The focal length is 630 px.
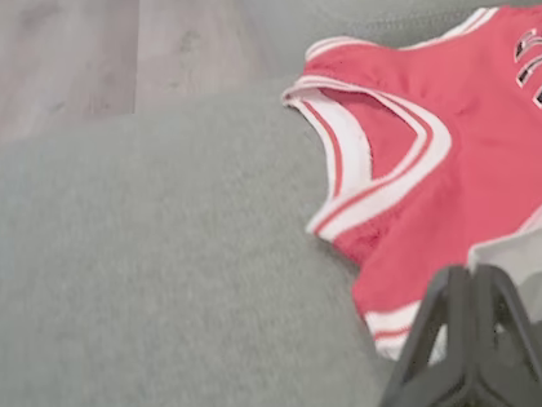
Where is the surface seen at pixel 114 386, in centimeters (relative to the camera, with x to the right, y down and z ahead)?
(-5.2, 6.3, 23.9)

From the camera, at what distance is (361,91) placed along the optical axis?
0.36 metres

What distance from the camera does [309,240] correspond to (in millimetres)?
275

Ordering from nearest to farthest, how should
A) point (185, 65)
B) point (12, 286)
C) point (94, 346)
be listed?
point (94, 346) → point (12, 286) → point (185, 65)

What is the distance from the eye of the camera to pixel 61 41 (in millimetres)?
1727

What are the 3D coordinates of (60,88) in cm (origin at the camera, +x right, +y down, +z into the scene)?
(-41.7, -23.6, 149.9)

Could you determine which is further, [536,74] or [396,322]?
[536,74]

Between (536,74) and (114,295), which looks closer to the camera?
(114,295)

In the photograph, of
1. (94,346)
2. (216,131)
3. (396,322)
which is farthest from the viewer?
(216,131)

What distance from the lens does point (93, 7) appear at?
1918mm

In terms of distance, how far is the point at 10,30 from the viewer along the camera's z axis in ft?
6.11

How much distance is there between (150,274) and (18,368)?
0.06 m

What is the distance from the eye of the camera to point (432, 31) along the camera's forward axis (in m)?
0.60

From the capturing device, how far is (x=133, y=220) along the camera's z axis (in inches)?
12.68

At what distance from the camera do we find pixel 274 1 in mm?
842

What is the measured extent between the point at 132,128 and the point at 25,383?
19.4 cm

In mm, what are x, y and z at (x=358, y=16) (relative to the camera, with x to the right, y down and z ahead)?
(84, -183, 628)

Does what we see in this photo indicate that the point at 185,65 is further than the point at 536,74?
Yes

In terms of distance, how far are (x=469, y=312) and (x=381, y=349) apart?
129mm

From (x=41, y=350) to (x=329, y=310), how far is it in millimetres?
107

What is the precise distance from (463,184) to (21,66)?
1528 millimetres

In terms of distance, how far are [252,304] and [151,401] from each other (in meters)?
0.05

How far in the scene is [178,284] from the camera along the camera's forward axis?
274 millimetres
